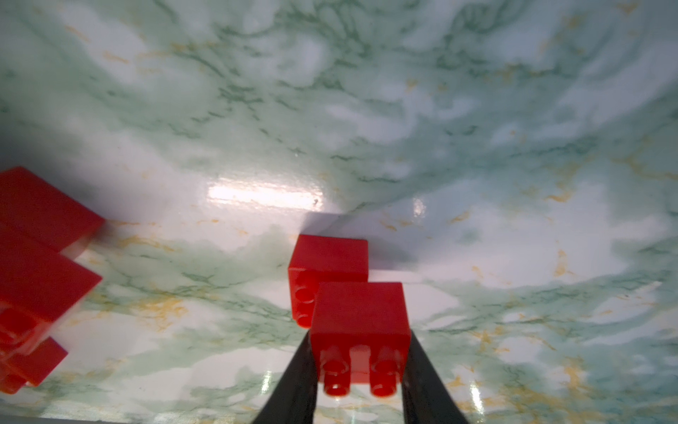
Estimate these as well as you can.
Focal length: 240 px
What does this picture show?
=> Dark gripper fingers are at a red toy brick, with more red bricks nearby on a shiny marble-patterned surface.
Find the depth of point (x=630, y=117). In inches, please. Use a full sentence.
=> Looking through the camera, point (x=630, y=117) is about 3.1 inches away.
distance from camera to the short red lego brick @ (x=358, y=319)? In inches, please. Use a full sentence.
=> The camera sees the short red lego brick @ (x=358, y=319) at a depth of 2.9 inches.
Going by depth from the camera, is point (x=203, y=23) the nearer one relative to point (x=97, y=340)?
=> yes
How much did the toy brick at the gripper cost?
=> The photo can't tell us what the brick cost.
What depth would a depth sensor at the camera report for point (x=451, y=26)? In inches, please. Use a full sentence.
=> The depth at point (x=451, y=26) is 2.6 inches.
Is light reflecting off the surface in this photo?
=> Yes, bright reflections can be seen on the surface.
